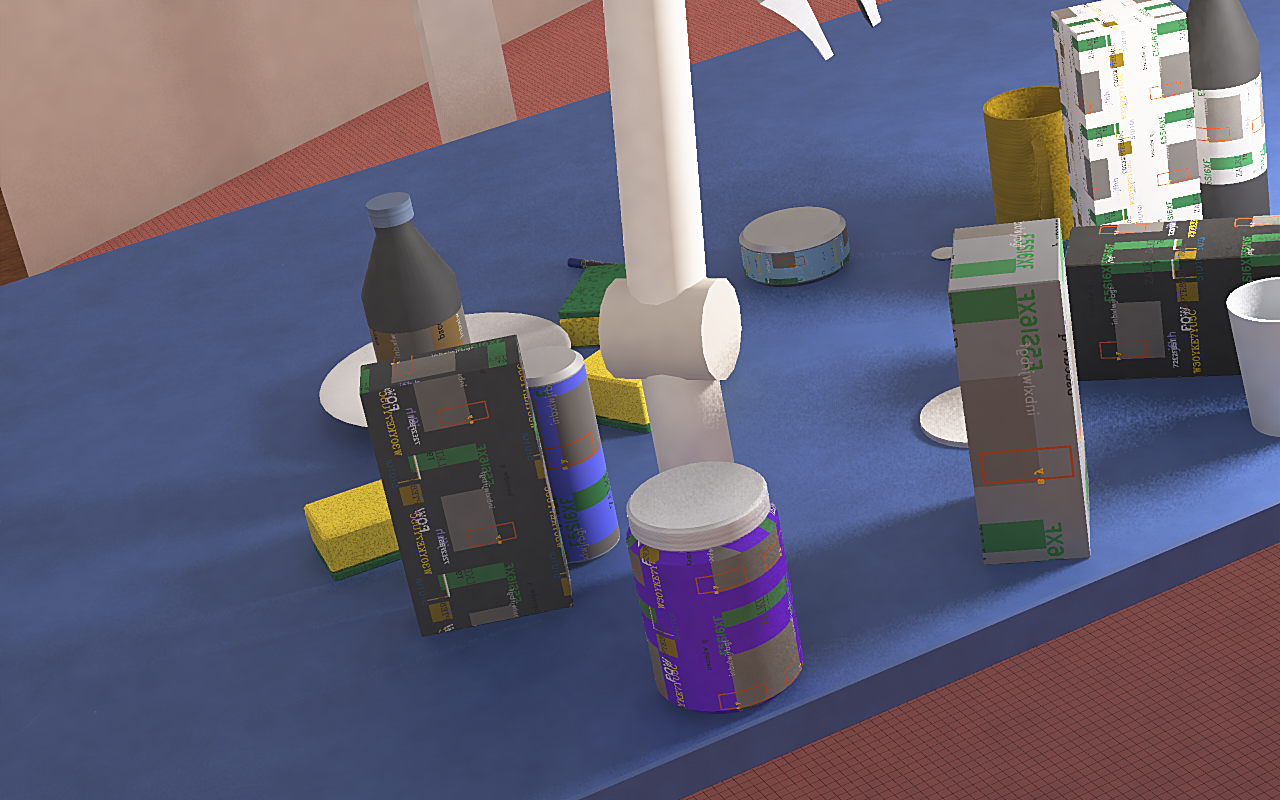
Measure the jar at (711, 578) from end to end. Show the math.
Actual size ≈ 14.1 cm
Edges: (689, 464), (738, 711)
Size in the image = √((738 − 689)² + (711 − 464)²) = 252 px
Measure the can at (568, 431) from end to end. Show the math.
Actual size ≈ 14.0 cm
Edges: (549, 346), (597, 558)
Size in the image = √((597 − 549)² + (558 − 346)²) = 217 px
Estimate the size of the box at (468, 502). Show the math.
Actual size ≈ 17.5 cm
Edges: (435, 351), (495, 621)
Size in the image = √((495 − 435)² + (621 − 351)²) = 277 px
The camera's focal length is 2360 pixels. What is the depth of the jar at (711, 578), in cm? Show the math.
Depth = focal length × actual size ÷ size in the image = 2360 × 14.1 ÷ 252 = 132.0 cm
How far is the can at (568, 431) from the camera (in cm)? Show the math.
Depth = focal length × actual size ÷ size in the image = 2360 × 14.0 ÷ 217 = 152.3 cm
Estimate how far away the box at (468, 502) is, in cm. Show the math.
Depth = focal length × actual size ÷ size in the image = 2360 × 17.5 ÷ 277 = 149.1 cm
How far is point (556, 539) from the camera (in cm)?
143.9
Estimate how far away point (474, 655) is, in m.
1.430
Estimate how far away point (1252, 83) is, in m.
1.740
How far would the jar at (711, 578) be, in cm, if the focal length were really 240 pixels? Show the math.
Depth = focal length × actual size ÷ size in the image = 240 × 14.1 ÷ 252 = 13.4 cm
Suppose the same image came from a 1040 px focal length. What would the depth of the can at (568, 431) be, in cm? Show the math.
Depth = focal length × actual size ÷ size in the image = 1040 × 14.0 ÷ 217 = 67.1 cm
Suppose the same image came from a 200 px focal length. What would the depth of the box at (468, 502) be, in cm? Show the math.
Depth = focal length × actual size ÷ size in the image = 200 × 17.5 ÷ 277 = 12.6 cm
